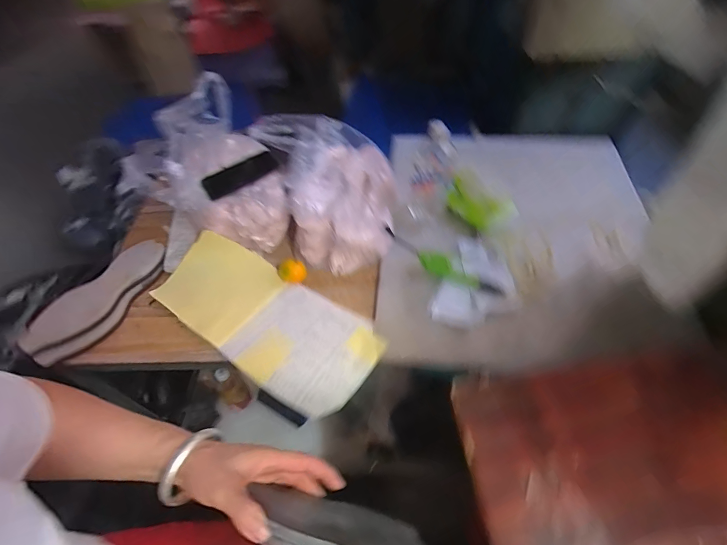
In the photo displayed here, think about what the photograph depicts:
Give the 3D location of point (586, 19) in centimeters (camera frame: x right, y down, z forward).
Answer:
(63.8, -72.4, 107.2)

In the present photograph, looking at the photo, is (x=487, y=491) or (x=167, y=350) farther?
(x=167, y=350)

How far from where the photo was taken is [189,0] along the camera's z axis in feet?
6.694

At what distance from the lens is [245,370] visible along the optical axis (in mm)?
661

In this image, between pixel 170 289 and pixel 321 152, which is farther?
pixel 321 152

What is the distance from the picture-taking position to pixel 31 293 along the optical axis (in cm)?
115.4

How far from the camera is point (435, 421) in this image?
0.686 m

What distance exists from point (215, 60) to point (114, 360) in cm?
238.8

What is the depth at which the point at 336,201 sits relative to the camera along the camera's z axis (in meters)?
0.758

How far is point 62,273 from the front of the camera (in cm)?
122.4

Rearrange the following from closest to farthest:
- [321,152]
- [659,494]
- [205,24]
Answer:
[659,494], [321,152], [205,24]

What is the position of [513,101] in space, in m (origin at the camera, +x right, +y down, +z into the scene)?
(0.657, -0.751, 1.645)

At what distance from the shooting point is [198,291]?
0.762 metres

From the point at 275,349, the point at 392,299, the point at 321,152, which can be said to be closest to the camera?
the point at 275,349

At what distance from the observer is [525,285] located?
706 millimetres

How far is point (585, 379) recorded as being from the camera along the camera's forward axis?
440mm

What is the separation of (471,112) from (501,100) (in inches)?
5.86

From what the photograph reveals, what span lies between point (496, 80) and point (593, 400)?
1.567 meters

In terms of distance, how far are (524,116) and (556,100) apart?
138 millimetres

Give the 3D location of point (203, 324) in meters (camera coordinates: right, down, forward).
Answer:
(-0.312, 0.101, 0.733)

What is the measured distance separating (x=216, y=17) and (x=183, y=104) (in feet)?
6.421

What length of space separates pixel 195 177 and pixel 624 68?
153.6 cm
